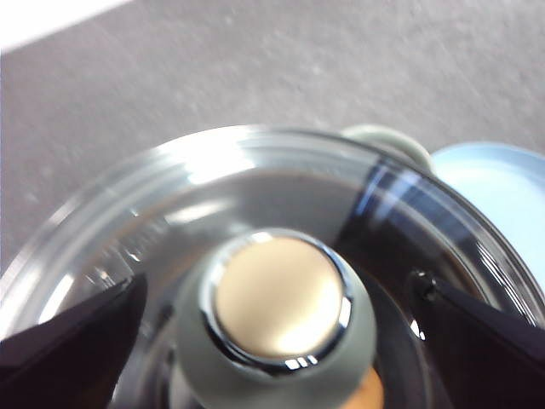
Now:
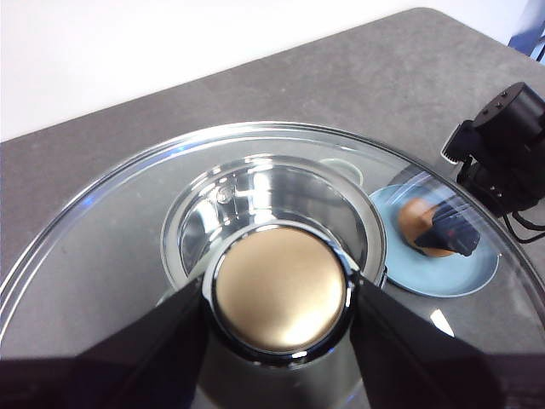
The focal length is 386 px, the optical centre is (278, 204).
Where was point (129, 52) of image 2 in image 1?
out of view
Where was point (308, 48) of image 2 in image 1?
out of view
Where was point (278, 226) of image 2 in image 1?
moved
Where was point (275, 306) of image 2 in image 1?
moved
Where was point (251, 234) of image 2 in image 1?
moved
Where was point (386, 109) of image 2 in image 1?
[388, 33]
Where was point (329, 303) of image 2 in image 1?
moved
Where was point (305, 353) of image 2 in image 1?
moved
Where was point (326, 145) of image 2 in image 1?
moved
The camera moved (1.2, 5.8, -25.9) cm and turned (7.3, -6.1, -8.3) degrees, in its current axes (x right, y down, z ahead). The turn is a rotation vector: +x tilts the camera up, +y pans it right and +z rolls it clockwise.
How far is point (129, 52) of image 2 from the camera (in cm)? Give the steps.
In image 1: out of view, so can't triangulate
Depth by eye ≈ 73.6 cm
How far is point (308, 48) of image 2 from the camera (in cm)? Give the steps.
In image 1: out of view, so can't triangulate
Depth by eye ≈ 93.5 cm
